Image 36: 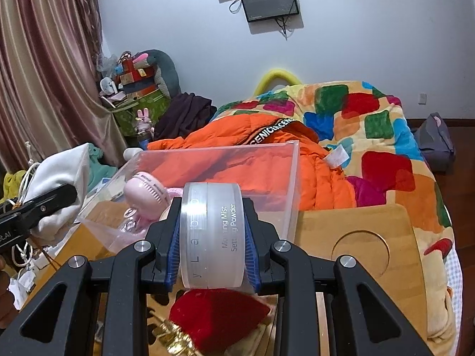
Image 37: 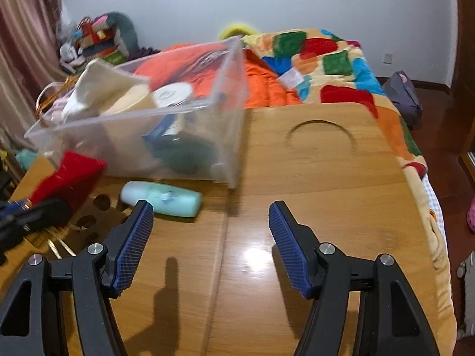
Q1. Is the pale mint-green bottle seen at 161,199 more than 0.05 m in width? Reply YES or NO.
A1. NO

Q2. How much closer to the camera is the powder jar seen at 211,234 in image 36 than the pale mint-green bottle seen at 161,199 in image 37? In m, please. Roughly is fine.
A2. 0.07 m

